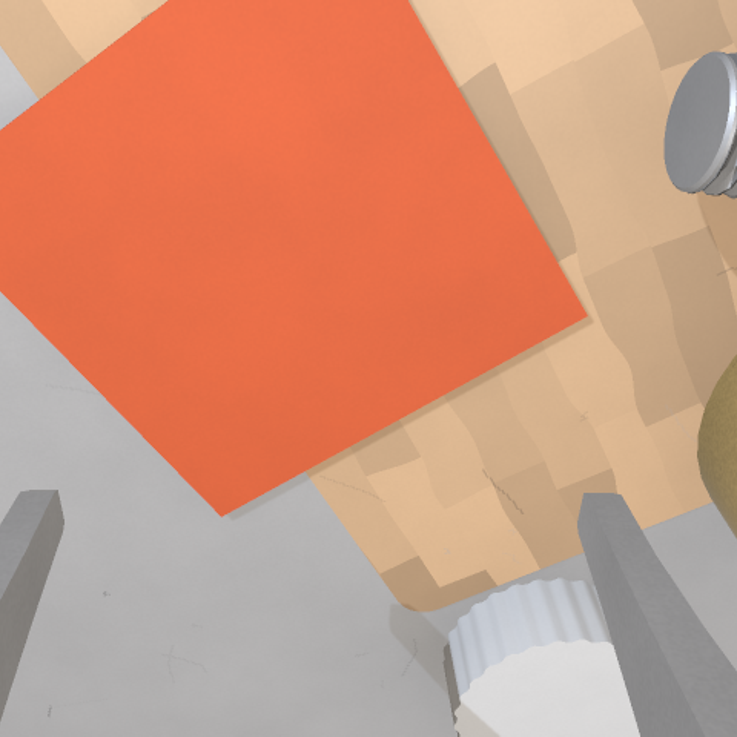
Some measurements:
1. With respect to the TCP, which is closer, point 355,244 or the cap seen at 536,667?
Point 355,244
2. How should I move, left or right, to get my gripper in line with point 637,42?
Right
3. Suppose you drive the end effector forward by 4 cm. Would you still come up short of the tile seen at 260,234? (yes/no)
Yes
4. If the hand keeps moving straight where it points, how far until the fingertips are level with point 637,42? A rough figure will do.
Approx. 7 cm
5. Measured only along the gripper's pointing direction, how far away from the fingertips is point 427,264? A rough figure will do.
Approx. 6 cm
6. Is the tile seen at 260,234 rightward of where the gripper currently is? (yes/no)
No
